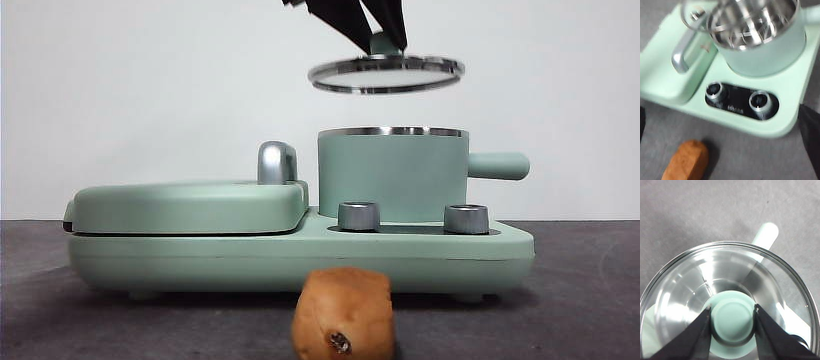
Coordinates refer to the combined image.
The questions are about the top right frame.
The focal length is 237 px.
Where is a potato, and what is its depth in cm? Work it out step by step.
Location: (685, 162)
Edge pixels: (671, 157), (703, 174)
Span in the image = √((703 - 671)² + (174 - 157)²) = 36 px
Physical span ≈ 6.0 cm
Distance from the camera = focal length × physical span / span in the image = 237 × 6.0 / 36 = 39.5 cm
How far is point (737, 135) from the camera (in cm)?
41.9
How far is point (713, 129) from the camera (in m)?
0.443
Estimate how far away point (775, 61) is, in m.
0.371
